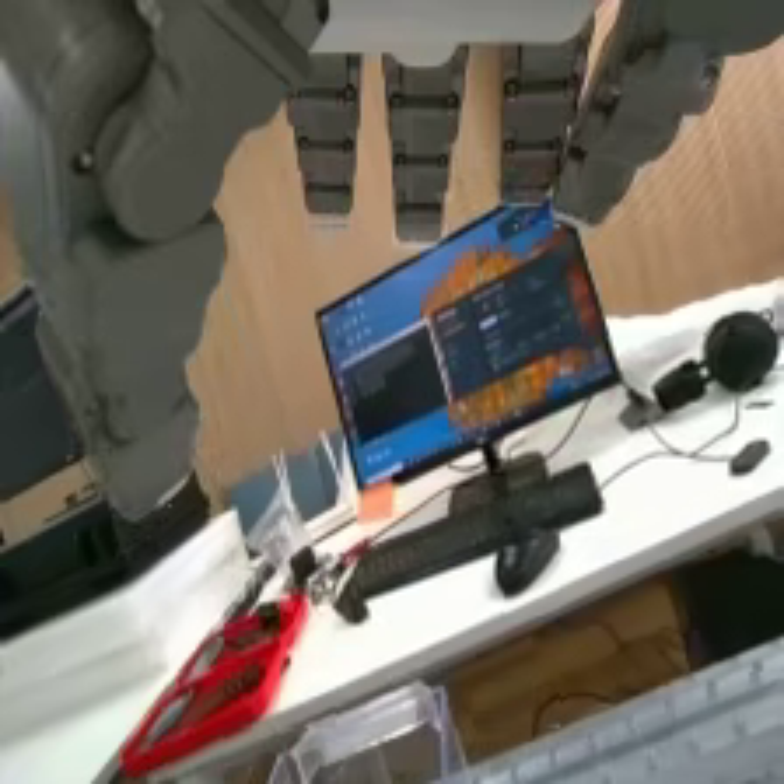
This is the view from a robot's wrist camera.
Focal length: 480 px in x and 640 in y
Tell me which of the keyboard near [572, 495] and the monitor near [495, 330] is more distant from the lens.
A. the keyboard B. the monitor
B. the monitor
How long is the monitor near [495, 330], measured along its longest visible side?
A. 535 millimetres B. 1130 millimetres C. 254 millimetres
A. 535 millimetres
